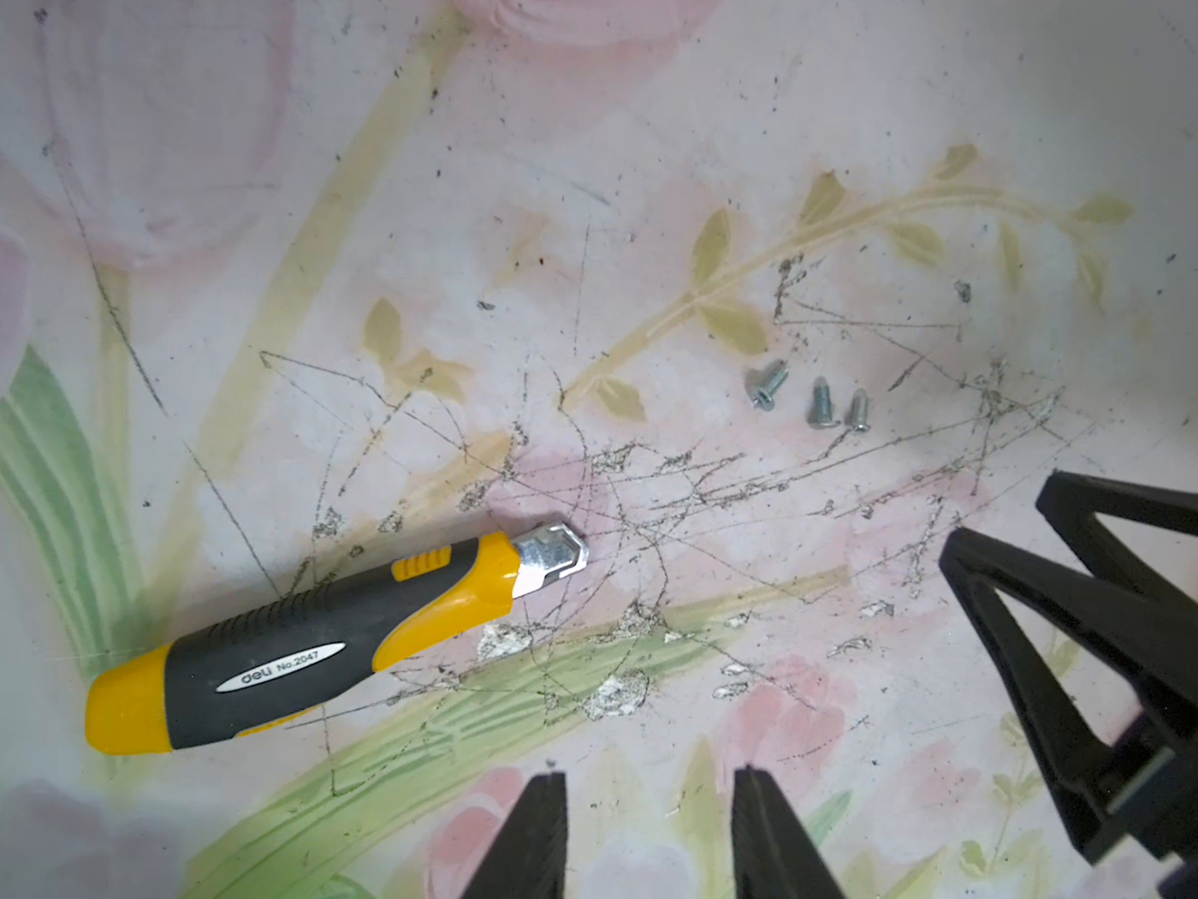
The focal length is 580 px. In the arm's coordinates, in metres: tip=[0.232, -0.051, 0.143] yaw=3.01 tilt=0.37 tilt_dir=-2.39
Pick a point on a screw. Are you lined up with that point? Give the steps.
Screw: at (772, 380)
Where the gripper would land: (571, 563)
Gap right in the picture ≈ 0.077 m
Gap up in the picture ≈ 0.062 m
Picture right, in the arm's axes = (cos(yaw), sin(yaw)) = (cos(3.01), sin(3.01)) = (-0.991, 0.131)
Picture up, in the arm's axes = (-sin(yaw), cos(yaw)) = (-0.131, -0.991)
Move = gap right × picture right + gap up × picture up = 0.077 × (-0.991, 0.131) + 0.062 × (-0.131, -0.991) = (-0.084, -0.051) m
Goal = tip + move = (0.232, -0.051) + (-0.084, -0.051) = (0.148, -0.102) m
Length of the move = √((-0.084)² + (-0.051)²) = 0.098 m
Lined up (within 0.02 m)? 0.098 ≥ 0.02, so no
